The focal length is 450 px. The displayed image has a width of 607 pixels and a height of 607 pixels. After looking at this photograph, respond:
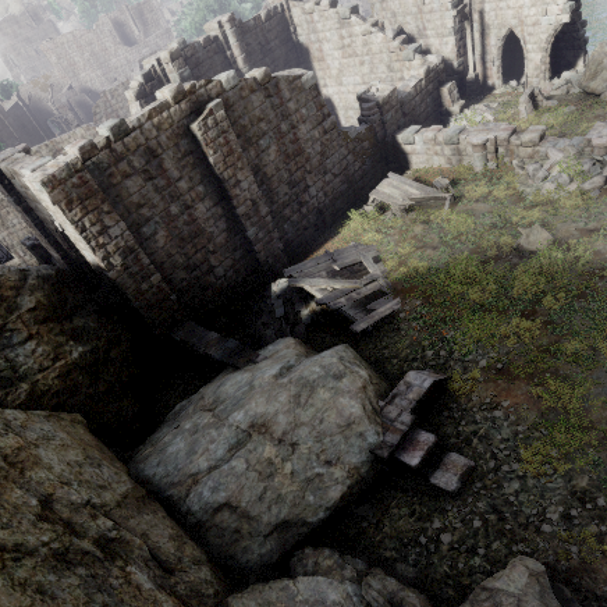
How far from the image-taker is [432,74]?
79.1 ft

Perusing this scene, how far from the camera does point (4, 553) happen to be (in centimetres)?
627

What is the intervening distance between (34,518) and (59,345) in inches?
249

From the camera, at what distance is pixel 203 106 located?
52.0 feet

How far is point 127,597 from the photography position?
21.8 feet

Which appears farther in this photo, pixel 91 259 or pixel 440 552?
pixel 91 259

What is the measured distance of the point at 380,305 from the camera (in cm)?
1470

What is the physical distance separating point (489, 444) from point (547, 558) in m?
2.60

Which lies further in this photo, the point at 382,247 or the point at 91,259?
the point at 382,247

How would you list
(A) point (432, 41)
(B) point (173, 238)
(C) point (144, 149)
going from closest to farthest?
(C) point (144, 149)
(B) point (173, 238)
(A) point (432, 41)

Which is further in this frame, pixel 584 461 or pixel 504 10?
pixel 504 10

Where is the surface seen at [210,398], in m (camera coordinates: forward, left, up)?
(12.44, 2.58, -2.74)

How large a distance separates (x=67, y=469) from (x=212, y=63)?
23.4 meters

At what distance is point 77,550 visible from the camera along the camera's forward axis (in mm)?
7073

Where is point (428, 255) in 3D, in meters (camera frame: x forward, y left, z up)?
(16.25, -4.55, 1.65)

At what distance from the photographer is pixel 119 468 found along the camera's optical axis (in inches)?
395

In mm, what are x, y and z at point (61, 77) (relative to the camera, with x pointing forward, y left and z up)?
(81670, 40010, 36987)

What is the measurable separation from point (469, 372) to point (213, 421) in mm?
6789

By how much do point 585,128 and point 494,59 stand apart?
10.6m

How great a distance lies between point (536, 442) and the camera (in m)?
8.84

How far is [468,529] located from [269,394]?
5402mm

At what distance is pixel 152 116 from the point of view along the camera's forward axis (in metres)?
14.7

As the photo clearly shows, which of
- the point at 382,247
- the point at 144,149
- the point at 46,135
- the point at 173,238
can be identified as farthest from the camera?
the point at 46,135
